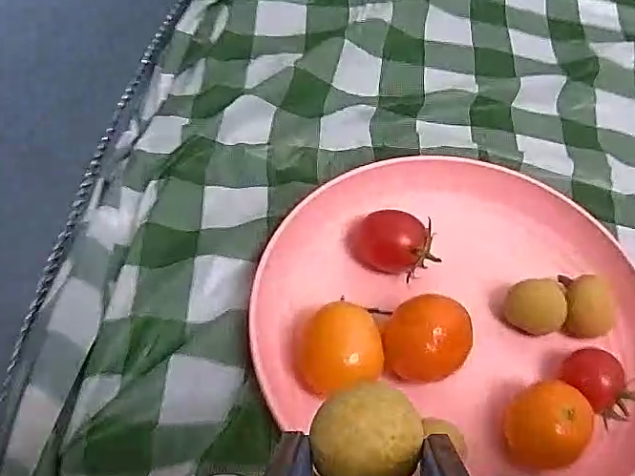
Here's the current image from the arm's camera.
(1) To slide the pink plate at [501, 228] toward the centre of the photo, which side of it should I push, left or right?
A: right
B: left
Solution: A
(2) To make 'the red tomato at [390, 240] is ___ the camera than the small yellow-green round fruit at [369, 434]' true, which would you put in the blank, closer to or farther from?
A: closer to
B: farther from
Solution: B
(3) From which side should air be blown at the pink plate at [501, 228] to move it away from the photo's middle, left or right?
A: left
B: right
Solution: A
